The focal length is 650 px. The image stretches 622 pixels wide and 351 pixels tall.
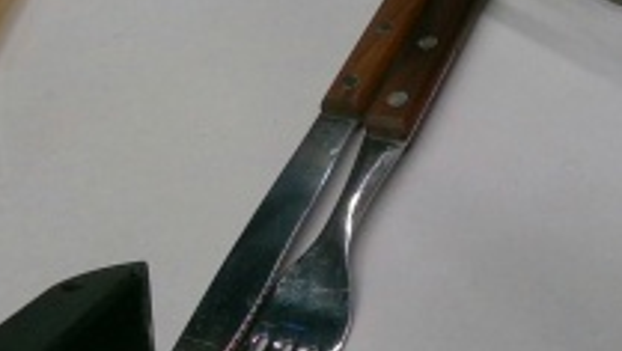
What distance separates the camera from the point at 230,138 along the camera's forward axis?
20.6 centimetres

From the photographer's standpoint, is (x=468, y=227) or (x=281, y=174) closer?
(x=468, y=227)

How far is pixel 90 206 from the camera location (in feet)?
0.66

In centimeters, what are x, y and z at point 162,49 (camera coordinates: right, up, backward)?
(-5.4, 4.6, -25.5)

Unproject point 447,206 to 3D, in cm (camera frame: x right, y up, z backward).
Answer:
(3.6, -0.8, -16.4)

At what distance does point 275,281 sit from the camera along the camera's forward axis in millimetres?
157

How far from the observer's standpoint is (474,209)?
0.530ft

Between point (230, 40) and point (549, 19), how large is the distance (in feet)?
0.37

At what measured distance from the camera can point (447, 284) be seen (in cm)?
14.8

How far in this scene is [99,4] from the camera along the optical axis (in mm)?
293

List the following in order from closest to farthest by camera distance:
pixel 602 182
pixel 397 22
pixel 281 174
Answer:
pixel 602 182
pixel 281 174
pixel 397 22

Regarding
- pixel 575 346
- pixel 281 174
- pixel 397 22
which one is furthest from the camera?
pixel 397 22

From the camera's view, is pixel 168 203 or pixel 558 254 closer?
pixel 558 254

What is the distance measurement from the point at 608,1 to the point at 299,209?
0.13m

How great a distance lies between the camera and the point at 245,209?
182 millimetres

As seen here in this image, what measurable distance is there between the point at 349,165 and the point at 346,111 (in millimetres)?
18

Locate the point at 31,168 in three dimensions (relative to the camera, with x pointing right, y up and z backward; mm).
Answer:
(-89, 2, -222)

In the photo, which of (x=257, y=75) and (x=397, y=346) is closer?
(x=397, y=346)

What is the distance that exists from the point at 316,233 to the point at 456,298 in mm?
40

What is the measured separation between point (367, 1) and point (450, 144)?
0.09m

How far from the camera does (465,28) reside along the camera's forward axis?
205 mm

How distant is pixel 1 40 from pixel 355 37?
15.7 centimetres

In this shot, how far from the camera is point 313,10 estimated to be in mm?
247
